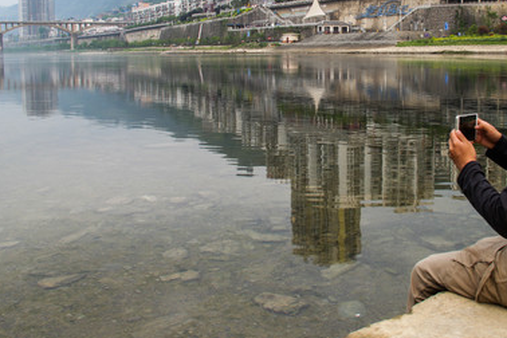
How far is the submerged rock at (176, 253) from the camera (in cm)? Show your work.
Opposite edges: (162, 254), (188, 254)
Real size ≈ 26.8 cm
Size in pixels = 188 - 162 = 26 px
Focal length ≈ 560 px
Depth = focal length · real size / size in pixels = 560 · 26.8 / 26 = 577.2 cm
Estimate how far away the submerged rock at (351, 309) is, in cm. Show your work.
Opposite edges: (337, 309), (365, 309)
Real size ≈ 22.6 cm
Size in pixels = 365 - 337 = 28 px
Depth = focal length · real size / size in pixels = 560 · 22.6 / 28 = 452.0 cm
